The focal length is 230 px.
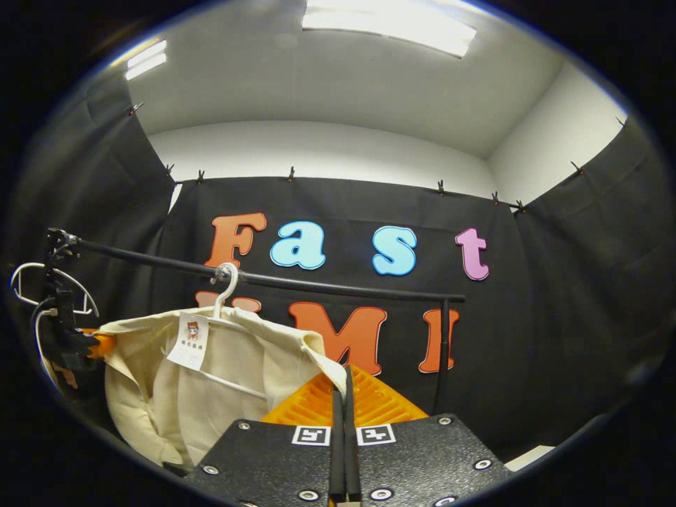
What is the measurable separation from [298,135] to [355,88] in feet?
2.400

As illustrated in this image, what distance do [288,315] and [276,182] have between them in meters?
0.820

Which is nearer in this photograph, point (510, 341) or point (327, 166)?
point (510, 341)

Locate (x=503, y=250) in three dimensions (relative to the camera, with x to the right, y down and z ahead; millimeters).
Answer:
(925, -27, 1014)

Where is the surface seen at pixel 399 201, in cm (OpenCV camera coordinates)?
(32.9, -31.9, 114.6)

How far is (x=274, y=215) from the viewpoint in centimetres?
108.0

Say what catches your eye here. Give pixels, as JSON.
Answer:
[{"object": "shirt", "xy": [202, 394]}]

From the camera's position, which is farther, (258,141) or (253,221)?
(258,141)

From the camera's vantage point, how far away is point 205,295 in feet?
2.988

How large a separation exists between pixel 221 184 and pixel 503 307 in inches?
68.29

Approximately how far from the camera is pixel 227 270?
1.053 feet

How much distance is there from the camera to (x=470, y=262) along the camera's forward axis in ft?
3.199

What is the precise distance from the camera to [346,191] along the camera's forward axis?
3.821 feet

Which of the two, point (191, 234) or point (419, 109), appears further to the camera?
point (419, 109)

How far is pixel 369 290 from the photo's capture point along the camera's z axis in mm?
388

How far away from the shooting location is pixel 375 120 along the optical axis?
191.0 centimetres

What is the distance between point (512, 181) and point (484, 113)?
879mm

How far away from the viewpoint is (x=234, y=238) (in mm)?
1021
